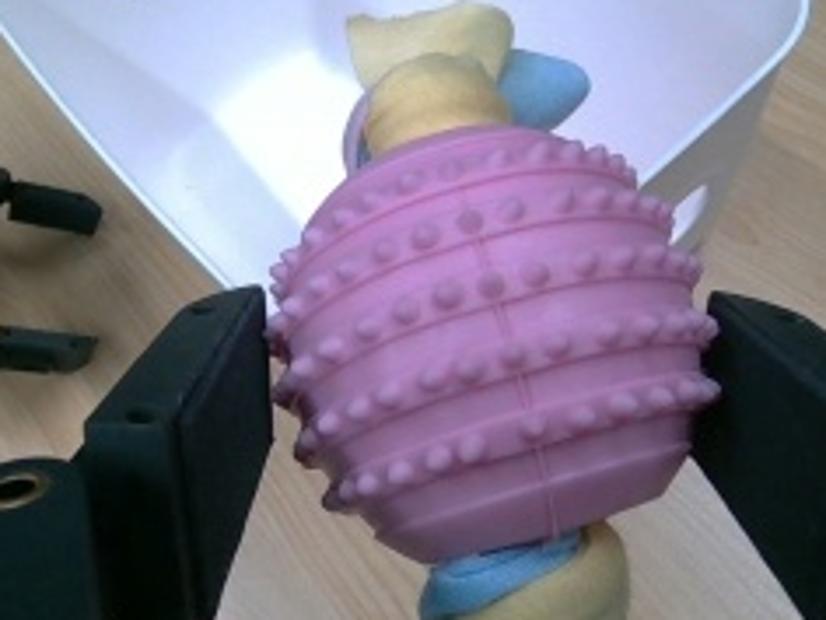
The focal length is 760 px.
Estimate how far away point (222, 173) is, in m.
0.39
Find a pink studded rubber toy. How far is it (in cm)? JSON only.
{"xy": [491, 334], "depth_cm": 7.8}
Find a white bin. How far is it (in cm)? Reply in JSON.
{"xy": [190, 64], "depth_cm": 37.6}
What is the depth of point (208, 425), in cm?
7.6
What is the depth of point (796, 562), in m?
0.08
